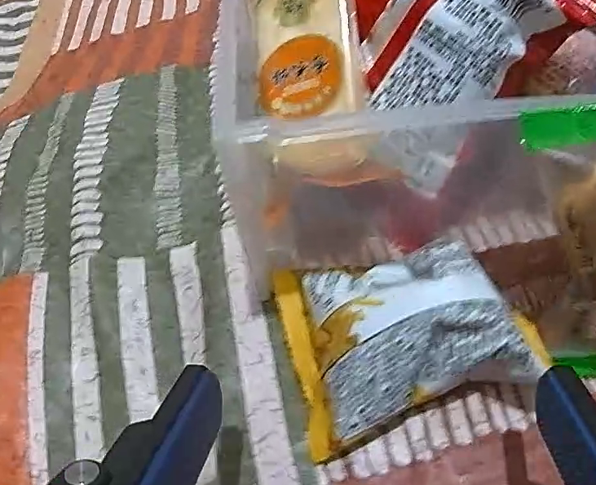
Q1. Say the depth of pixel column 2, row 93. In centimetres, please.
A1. Around 37.3 cm

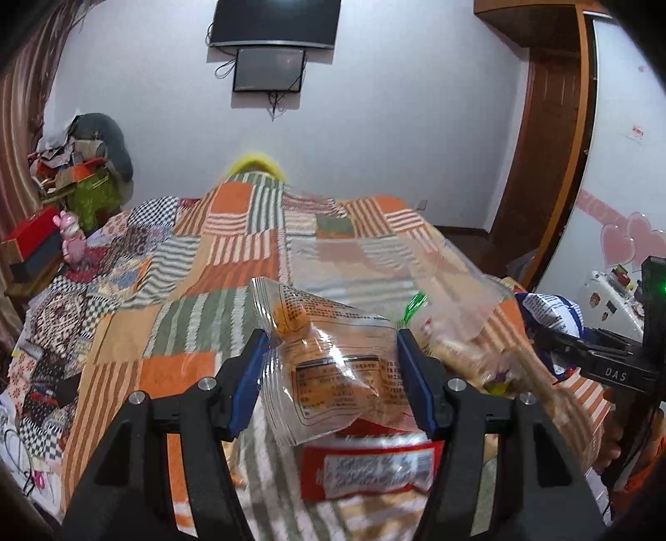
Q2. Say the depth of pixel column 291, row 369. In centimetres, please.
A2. Around 10.0 cm

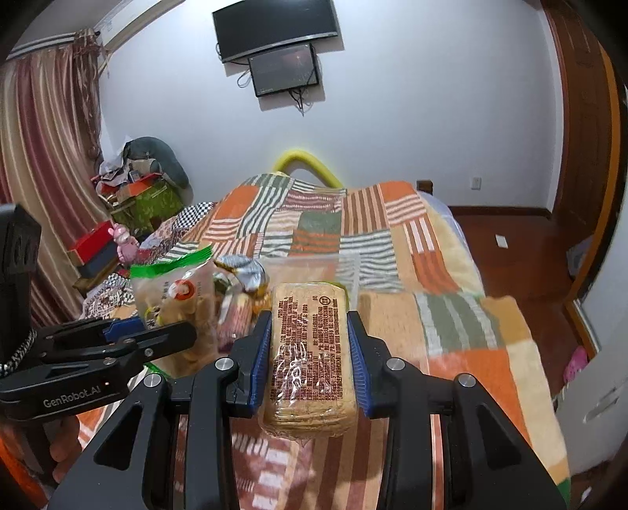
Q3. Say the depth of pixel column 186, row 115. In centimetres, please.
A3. Around 132.7 cm

